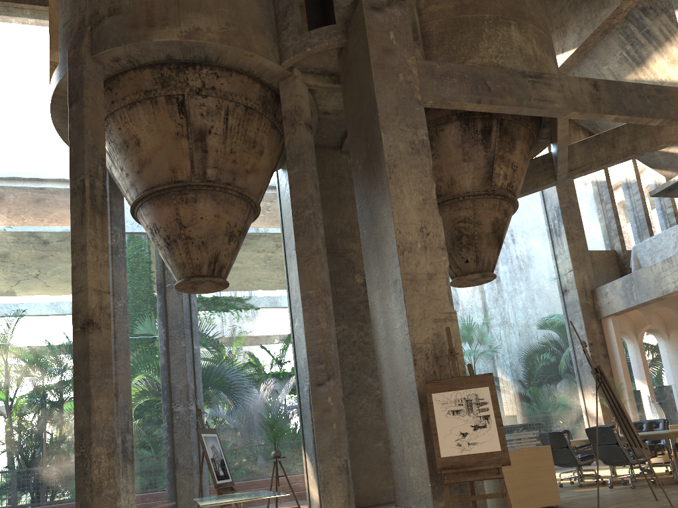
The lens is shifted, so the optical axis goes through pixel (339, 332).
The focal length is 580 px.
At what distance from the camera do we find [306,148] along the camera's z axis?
8.22 metres

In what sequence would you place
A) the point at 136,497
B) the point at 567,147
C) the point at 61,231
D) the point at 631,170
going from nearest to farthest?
the point at 567,147
the point at 631,170
the point at 136,497
the point at 61,231

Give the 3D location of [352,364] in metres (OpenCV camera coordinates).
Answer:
(0.23, 0.56, 10.04)

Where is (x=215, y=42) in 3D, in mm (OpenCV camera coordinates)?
(-1622, -3813, 7644)

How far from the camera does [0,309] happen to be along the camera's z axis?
39.5 m

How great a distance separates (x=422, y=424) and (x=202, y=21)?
19.4ft

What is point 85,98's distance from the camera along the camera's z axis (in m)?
7.40

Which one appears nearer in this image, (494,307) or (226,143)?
(226,143)

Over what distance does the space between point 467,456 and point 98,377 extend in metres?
4.23

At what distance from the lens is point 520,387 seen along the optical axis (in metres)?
53.6

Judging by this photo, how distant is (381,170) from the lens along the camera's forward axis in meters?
6.95

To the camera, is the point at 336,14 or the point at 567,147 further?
the point at 567,147

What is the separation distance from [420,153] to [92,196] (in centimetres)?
405

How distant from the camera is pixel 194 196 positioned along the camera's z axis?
834 cm

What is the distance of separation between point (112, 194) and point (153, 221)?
221 cm

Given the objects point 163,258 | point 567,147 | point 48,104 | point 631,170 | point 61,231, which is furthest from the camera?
point 61,231

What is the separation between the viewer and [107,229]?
23.9ft

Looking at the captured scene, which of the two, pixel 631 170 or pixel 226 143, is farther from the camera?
pixel 631 170

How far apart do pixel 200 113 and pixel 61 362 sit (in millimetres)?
34522

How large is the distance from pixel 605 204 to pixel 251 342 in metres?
40.2

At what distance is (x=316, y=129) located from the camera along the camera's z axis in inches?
391

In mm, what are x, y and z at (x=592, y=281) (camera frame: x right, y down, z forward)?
(6042, -1222, 13881)

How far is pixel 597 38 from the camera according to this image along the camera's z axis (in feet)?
42.9
